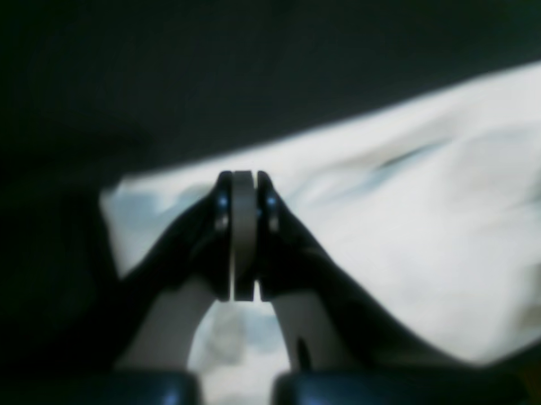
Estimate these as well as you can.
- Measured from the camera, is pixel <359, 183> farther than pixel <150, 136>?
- yes
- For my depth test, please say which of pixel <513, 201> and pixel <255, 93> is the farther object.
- pixel <513, 201>
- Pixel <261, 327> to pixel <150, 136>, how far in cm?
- 12.2 cm
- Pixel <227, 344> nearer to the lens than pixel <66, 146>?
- no
